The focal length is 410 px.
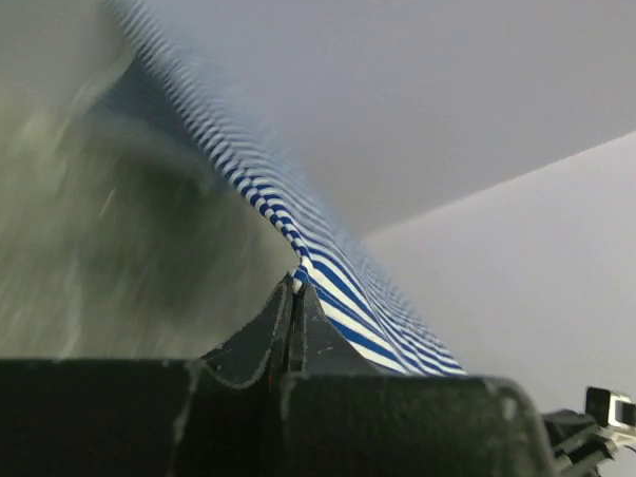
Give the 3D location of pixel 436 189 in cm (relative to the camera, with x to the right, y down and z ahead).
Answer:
(24.1, -10.0, 84.6)

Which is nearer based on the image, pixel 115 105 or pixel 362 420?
pixel 362 420

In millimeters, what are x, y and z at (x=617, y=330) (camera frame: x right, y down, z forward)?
(512, 158, 700)

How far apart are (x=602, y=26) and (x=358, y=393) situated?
2.128 feet

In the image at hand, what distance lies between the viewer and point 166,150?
58.8 centimetres

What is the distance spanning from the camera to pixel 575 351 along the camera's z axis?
2.378 feet

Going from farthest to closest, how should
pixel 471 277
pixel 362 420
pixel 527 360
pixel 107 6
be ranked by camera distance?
pixel 471 277 > pixel 527 360 > pixel 107 6 > pixel 362 420

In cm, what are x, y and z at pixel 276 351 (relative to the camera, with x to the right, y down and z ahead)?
(-0.9, 2.4, 8.6)

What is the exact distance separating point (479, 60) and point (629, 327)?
20.58 inches

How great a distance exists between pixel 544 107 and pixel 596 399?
0.428m

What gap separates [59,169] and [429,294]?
71.8 cm

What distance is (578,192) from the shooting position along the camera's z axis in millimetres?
784

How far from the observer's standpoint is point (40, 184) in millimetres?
434

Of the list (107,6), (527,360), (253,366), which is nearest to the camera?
(253,366)

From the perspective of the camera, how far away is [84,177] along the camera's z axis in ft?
1.576

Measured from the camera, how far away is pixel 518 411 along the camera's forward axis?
3.2cm

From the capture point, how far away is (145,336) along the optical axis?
1.567 ft

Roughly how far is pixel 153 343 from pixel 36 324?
0.424 feet

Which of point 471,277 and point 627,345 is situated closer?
point 627,345

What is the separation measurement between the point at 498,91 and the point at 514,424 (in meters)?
0.647

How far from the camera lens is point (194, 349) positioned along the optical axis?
1.739 ft

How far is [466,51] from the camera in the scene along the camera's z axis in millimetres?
507

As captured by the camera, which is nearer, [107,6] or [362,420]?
[362,420]
